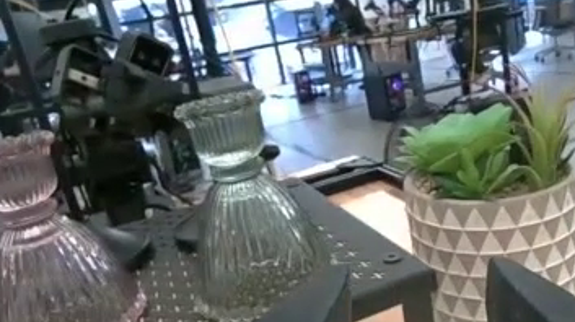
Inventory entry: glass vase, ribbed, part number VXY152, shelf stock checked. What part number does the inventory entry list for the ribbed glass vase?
VXY152
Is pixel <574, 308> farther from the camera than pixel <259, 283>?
no
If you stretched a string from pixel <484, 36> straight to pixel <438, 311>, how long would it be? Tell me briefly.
Close to 483.8 centimetres.
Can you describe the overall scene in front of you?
I see two ribbed glass vessels, one pinkish and one clear with a greenish tint, by a dark perforated metal surface, with a potted succulent on the right. Behind them is a bright workspace with desks, equipment and large windows. The dark tips of my gripper show along the bottom edge.
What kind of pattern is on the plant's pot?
The pot is covered in rows of light triangles against a darker background.
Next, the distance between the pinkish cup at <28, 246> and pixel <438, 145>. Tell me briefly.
26.4 centimetres
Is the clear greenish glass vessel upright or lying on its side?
Upright
